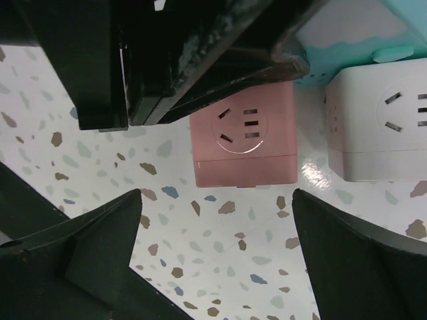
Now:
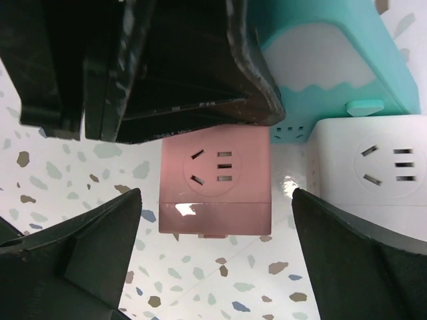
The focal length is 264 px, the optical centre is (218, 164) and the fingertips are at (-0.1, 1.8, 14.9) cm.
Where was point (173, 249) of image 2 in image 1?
[195, 224]
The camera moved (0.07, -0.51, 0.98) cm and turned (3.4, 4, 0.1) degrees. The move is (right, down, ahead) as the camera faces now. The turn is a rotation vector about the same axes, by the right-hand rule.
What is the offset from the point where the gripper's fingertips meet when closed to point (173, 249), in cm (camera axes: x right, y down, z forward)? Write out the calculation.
Same point in image 1: (195, 224)
Lens distortion: small
With the camera's turn undone = (195, 224) rotated by (-3.4, -4, -0.1) degrees = (176, 241)
Parallax in y = 241 − 249 = -8 px, too small to triangulate
Depth ≈ 26.0 cm
Right of the camera = (x − centre x) × depth / focal length = (173 − 218) × 26.0 / 264 = -4.4 cm
Down from the camera = (y − centre y) × depth / focal length = (249 − 164) × 26.0 / 264 = 8.4 cm
Offset = (right, down, depth) − fingertips = (-4.4, 8.4, 26.0) − (-0.1, 1.8, 14.9) = (-4.3, 6.6, 11.1) cm
Is that point where the fingertips would close? no
